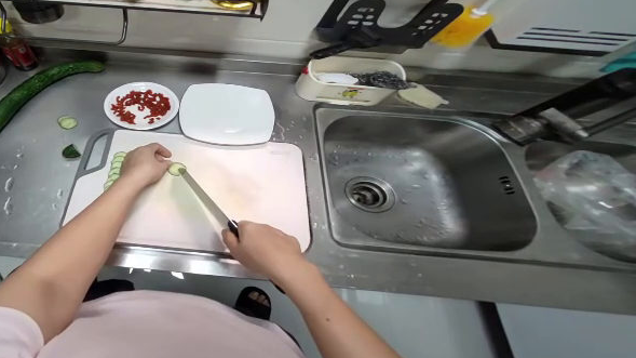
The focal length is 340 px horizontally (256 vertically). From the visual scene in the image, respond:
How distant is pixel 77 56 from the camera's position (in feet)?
2.008

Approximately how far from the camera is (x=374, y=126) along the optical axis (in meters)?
0.992

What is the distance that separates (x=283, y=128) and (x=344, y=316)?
0.420 metres

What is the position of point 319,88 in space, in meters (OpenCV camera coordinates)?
(0.008, -0.230, 0.701)

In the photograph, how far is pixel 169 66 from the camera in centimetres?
65.6

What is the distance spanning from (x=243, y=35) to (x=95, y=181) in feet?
1.563

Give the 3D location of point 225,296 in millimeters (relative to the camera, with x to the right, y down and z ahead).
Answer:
(-325, 565, 1318)

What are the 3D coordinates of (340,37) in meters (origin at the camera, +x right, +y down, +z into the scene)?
(0.042, -0.306, 0.595)

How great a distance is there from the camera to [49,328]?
0.250m

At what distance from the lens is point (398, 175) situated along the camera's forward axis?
989 millimetres

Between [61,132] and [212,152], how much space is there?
0.955 ft

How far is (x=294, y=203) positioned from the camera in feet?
2.057

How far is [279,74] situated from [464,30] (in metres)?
0.299

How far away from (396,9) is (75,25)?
56.9 centimetres

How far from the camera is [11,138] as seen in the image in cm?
47.1

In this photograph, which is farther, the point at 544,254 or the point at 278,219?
the point at 544,254

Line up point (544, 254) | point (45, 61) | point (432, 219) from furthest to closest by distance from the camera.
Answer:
point (432, 219) → point (544, 254) → point (45, 61)

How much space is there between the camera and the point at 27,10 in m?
0.346

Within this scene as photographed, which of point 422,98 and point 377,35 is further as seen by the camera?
point 422,98

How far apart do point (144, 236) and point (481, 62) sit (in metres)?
0.775

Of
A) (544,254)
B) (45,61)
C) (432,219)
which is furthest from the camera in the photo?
(432,219)

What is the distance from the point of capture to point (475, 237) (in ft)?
3.026
